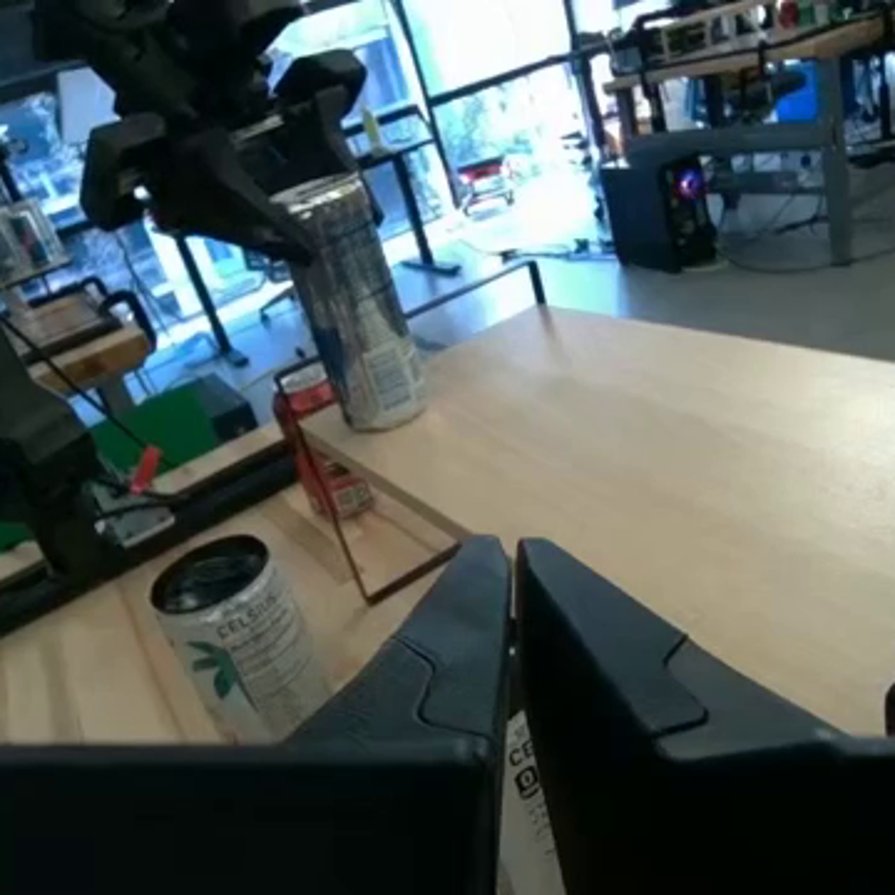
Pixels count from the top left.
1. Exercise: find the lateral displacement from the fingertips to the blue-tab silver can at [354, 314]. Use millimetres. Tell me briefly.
It's 60 mm to the left.
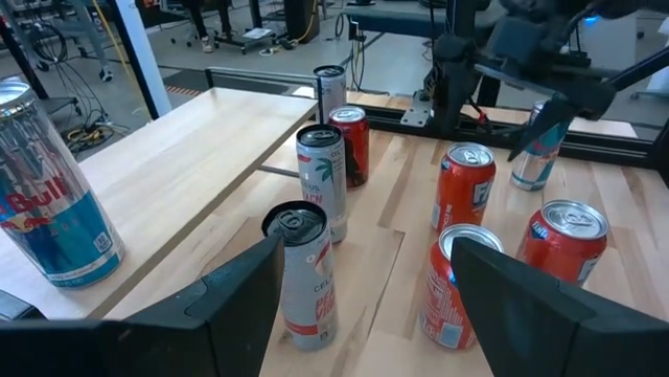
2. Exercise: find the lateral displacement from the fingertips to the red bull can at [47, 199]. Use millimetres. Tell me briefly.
It's 188 mm to the left.
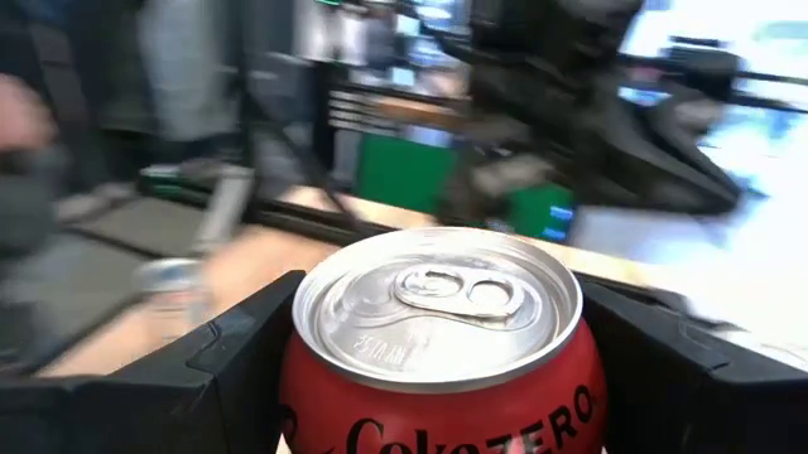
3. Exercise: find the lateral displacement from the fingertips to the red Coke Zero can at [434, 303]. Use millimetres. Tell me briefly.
It's 4 mm to the left.
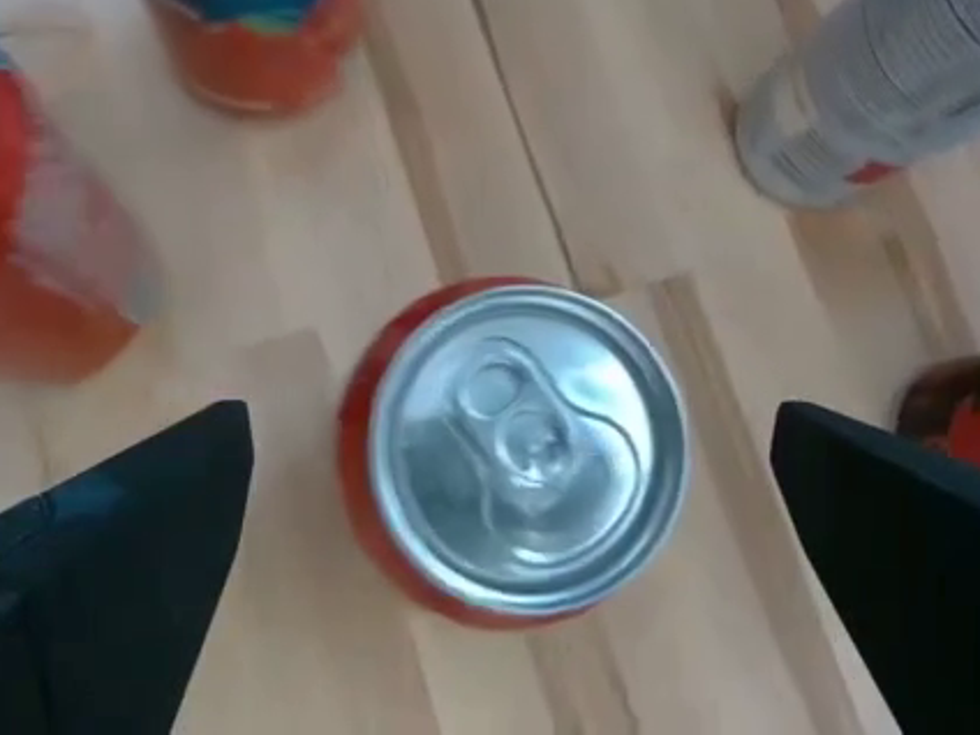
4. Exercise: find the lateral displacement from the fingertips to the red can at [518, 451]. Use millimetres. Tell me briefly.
It's 1 mm to the left.
